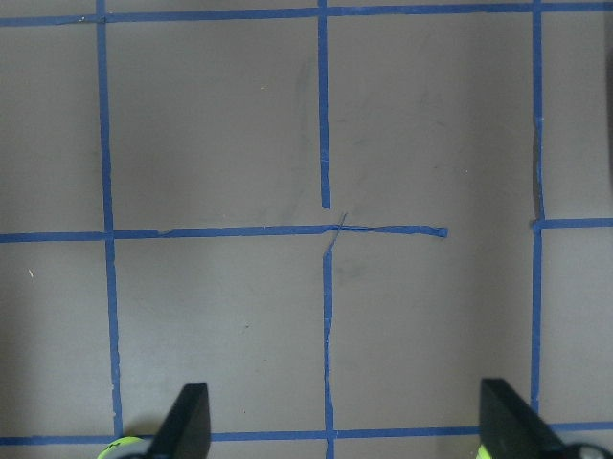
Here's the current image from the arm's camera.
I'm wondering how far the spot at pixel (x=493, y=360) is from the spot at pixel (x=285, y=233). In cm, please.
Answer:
27.7 centimetres
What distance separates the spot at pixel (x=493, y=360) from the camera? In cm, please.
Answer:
50.4 centimetres
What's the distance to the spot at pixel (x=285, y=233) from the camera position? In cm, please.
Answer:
49.7 centimetres
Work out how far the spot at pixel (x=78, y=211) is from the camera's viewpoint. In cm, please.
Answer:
49.5 centimetres
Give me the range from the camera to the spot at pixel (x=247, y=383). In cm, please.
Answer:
50.5 centimetres
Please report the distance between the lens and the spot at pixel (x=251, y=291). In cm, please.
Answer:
50.0 centimetres
